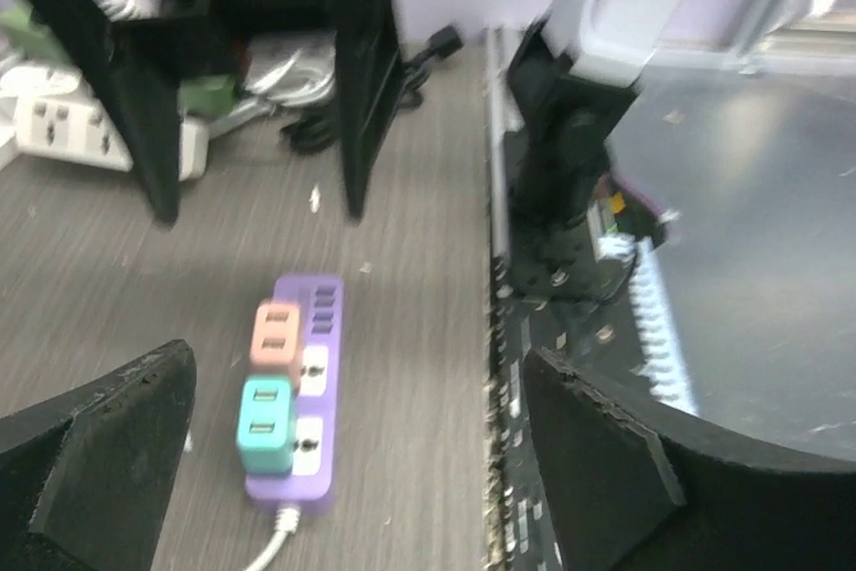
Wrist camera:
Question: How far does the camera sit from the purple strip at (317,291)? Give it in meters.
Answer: approximately 0.389 m

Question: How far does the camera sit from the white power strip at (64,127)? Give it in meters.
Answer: approximately 0.469 m

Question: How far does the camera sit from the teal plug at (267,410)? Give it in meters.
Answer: approximately 0.285 m

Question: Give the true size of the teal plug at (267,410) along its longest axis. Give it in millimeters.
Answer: approximately 52 mm

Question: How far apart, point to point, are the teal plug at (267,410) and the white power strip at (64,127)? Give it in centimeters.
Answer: approximately 34.3 cm

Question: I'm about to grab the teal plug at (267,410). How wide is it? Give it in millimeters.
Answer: approximately 28 mm

